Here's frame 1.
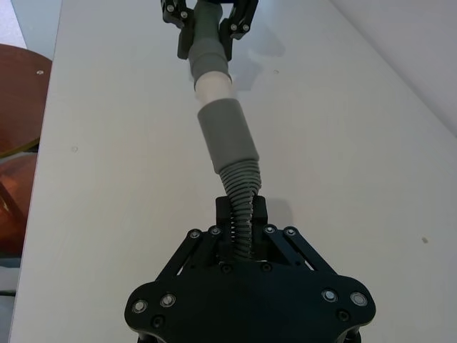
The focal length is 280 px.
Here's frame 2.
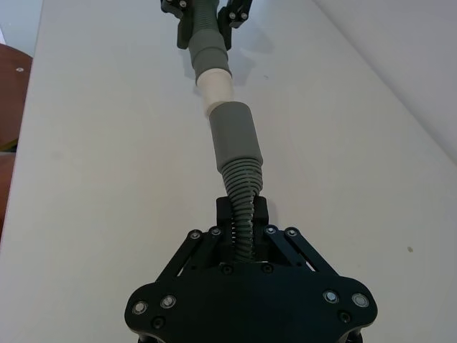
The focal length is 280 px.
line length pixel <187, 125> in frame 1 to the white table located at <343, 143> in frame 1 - 18.5 centimeters
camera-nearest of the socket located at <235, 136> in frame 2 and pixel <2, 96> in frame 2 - the socket located at <235, 136> in frame 2
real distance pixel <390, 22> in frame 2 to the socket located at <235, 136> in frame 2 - 44.2 centimeters
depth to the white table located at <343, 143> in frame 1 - 33.2 centimeters
